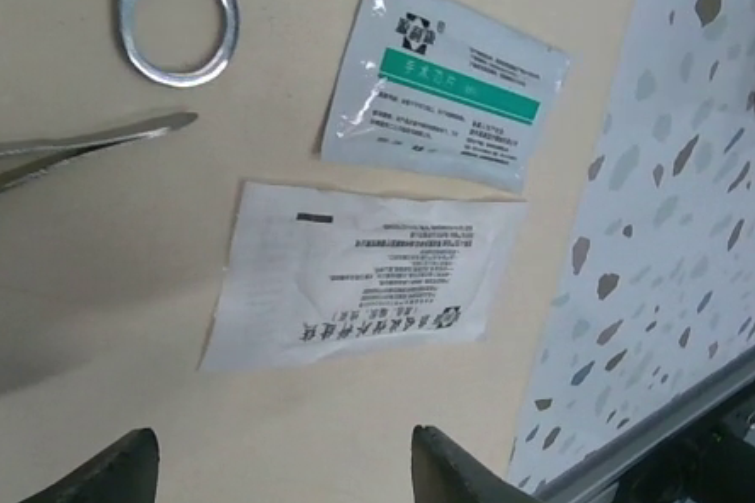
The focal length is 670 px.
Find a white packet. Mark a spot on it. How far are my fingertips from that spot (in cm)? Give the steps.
Where the fingertips would meet: at (285, 436), depth ≈ 14.8 cm
White packet: at (444, 92), depth ≈ 19.3 cm
Ahead = object depth − fingertip depth = 19.3 − 14.8 = 4.5 cm
Right of the fingertips ≈ 4.4 cm
Down from the fingertips ≈ -9.3 cm
Distance = √(ahead² + right² + down²) = √(4.5² + 4.4² + (-9.3)²) = 11.2 cm
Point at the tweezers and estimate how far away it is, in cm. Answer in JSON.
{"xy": [67, 150], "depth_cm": 14.2}
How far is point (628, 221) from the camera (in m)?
0.310
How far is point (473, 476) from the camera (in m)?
0.111
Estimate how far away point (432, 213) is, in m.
0.217
